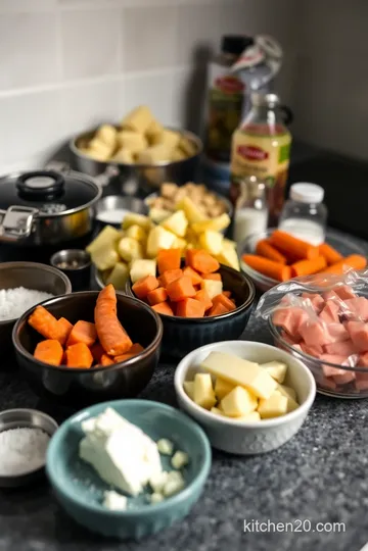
Edge to edge, the dark blue ceramic bowl at <211, 326> spans 112 mm.
The stainless steel pot at <136, 170> lies at roughly 1309 mm from the camera.
The actual length of the diced butter cube at <240, 372> is close to 71 mm.
The 3D distance between the teal ceramic bowl at <91, 488> and the white bowl with butter cubes at <244, 395> comes to 163 mm.
The real-world width of the bowl of baby carrot at <88, 346> is close to 141 mm.
